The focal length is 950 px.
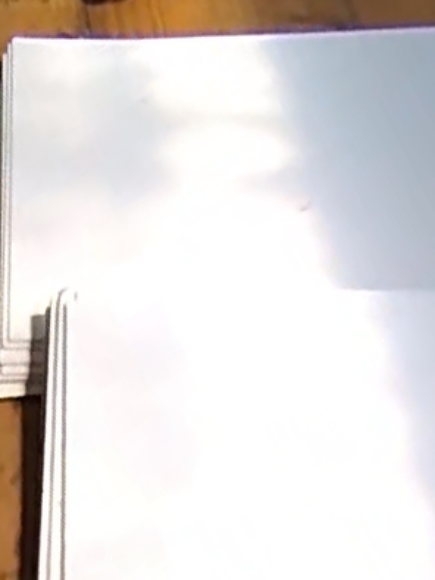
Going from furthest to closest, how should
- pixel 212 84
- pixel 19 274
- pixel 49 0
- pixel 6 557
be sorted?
pixel 49 0, pixel 212 84, pixel 19 274, pixel 6 557

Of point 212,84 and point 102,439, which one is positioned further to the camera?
point 212,84

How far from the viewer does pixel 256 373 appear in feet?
1.406

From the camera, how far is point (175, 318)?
17.47 inches

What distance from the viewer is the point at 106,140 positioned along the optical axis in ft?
1.661

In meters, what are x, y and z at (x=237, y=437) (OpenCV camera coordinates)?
(0.008, 0.062, 0.413)

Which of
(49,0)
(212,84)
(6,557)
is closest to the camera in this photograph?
(6,557)

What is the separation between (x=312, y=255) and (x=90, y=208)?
0.375ft

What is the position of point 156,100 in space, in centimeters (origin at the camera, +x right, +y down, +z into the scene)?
(-3.4, -10.6, 52.5)

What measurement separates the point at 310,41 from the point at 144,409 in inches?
10.25

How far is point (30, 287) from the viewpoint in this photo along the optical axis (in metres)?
0.456

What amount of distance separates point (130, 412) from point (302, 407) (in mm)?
74

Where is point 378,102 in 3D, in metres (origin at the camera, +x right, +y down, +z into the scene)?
(0.089, -0.104, 0.526)

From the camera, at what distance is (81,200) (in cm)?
48.2

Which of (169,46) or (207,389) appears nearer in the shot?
(207,389)

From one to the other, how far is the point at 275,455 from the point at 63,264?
13.7 centimetres

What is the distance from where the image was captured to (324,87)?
20.88 inches

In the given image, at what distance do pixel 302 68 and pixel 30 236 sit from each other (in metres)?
0.188

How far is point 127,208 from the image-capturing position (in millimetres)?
482

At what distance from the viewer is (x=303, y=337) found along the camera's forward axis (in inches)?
17.18

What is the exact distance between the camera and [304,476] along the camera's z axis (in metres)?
0.405

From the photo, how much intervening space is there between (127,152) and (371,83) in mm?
145
